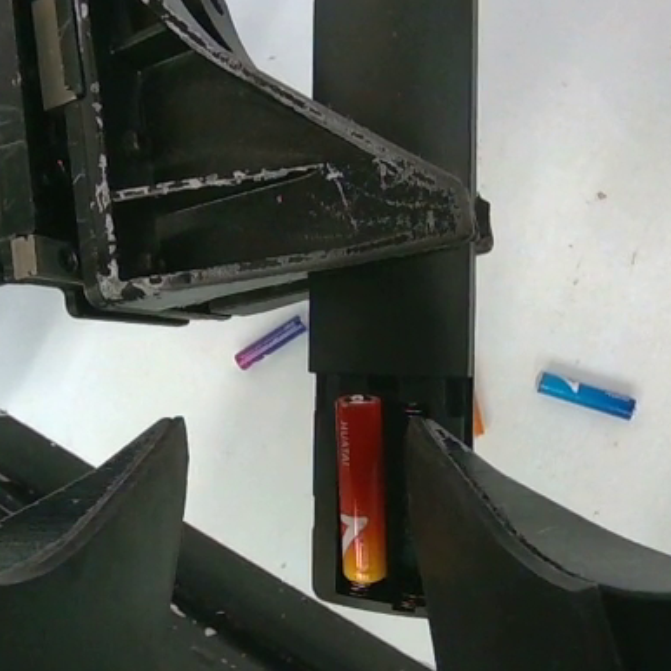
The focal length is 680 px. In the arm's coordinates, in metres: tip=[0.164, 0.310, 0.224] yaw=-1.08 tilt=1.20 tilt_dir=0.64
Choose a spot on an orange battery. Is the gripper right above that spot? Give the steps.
Orange battery: at (360, 471)
Where the gripper would land: (313, 443)
Gap right in the image ≈ 0.013 m
Gap up in the image ≈ -0.008 m
Image right, in the arm's axes = (cos(yaw), sin(yaw)) = (cos(-1.08), sin(-1.08)) = (0.471, -0.882)
Image up, in the arm's axes = (-sin(yaw), cos(yaw)) = (0.882, 0.471)
Move = gap right × image right + gap up × image up = 0.013 × (0.471, -0.882) + (-0.008) × (0.882, 0.471) = (-0.001, -0.015) m
Target = tip + move = (0.164, 0.310) + (-0.001, -0.015) = (0.163, 0.295) m
Length of the move = √((-0.001)² + (-0.015)²) = 0.015 m
Lined up (within 0.02 m)? 0.015 < 0.02, so yes
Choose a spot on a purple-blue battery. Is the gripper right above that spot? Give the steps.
Purple-blue battery: at (569, 390)
Where the gripper would land: (313, 443)
Gap right in the image ≈ 0.061 m
Gap up in the image ≈ 0.048 m
Image right, in the arm's axes = (cos(yaw), sin(yaw)) = (cos(-1.08), sin(-1.08)) = (0.471, -0.882)
Image up, in the arm's axes = (-sin(yaw), cos(yaw)) = (0.882, 0.471)
Move = gap right × image right + gap up × image up = 0.061 × (0.471, -0.882) + 0.048 × (0.882, 0.471) = (0.071, -0.031) m
Target = tip + move = (0.164, 0.310) + (0.071, -0.031) = (0.235, 0.279) m
Length of the move = √(0.071² + (-0.031)²) = 0.077 m
Lined up (within 0.02 m)? 0.077 ≥ 0.02, so no
